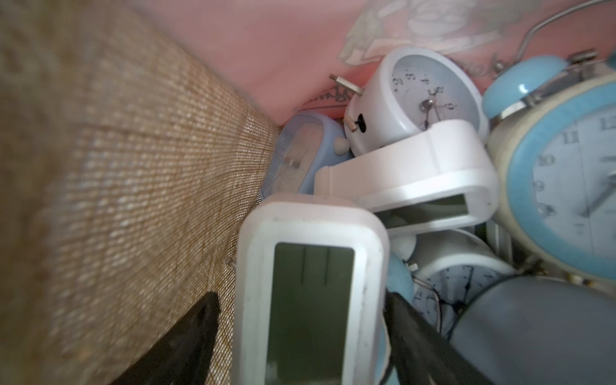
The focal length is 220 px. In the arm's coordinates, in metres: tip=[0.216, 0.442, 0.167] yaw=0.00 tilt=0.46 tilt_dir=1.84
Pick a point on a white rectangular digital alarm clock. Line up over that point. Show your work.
White rectangular digital alarm clock: at (313, 283)
Going straight down, the gripper lands at: (302, 307)
Offset right in the image ≈ 0.007 m
Offset up in the image ≈ 0.019 m
Image right, in the arm's axes = (cos(yaw), sin(yaw)) = (cos(0.00), sin(0.00)) = (1.000, 0.000)
Image up, in the arm's axes = (-sin(yaw), cos(yaw)) = (0.000, 1.000)
Move = offset right × image right + offset up × image up = 0.007 × (1.000, 0.000) + 0.019 × (0.000, 1.000) = (0.007, 0.019) m
Target = tip + move = (0.216, 0.442) + (0.007, 0.019) = (0.223, 0.461) m
Length of the move = √(0.007² + 0.019²) = 0.02025 m
Lined up already (within 0.02 m)? 0.02025 ≥ 0.02, so no
